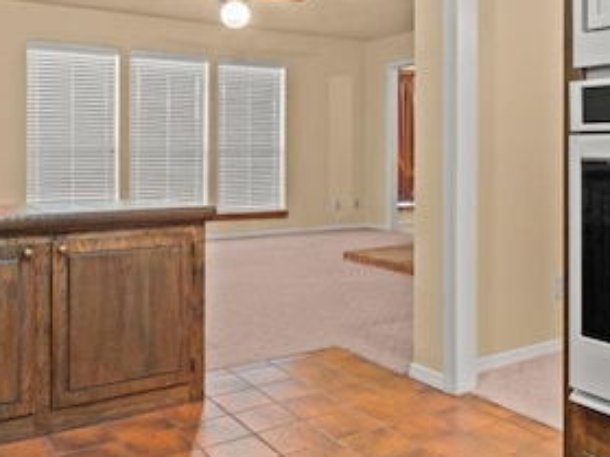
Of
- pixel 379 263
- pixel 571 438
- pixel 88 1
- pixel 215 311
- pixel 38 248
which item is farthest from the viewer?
pixel 88 1

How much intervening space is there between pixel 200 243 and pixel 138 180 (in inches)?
213

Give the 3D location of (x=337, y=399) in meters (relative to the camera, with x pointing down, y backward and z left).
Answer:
(0.71, -3.10, -0.14)

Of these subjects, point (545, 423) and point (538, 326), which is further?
point (538, 326)

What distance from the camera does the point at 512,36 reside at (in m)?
3.40

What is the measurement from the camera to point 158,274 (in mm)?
2861

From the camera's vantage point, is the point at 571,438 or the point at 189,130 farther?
the point at 189,130

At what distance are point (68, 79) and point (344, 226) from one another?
393cm

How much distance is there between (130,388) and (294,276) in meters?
3.22

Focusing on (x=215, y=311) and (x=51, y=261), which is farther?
(x=215, y=311)

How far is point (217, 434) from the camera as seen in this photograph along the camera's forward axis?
274 cm

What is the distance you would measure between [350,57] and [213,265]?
3982mm

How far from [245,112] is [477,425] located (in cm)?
642

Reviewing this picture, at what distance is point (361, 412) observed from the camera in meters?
2.96

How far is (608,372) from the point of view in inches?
61.8

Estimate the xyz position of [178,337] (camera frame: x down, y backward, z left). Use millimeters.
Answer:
(428, -2958, 503)

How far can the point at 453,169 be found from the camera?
3099 millimetres

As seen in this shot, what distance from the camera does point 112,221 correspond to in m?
2.71

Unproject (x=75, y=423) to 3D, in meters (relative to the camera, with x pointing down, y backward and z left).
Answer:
(0.71, -2.79, 0.84)

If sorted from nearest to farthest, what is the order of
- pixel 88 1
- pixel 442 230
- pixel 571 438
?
1. pixel 571 438
2. pixel 442 230
3. pixel 88 1

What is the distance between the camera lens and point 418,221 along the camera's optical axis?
3.34 meters

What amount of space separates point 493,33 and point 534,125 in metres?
0.55

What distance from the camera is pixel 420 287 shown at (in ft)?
11.0
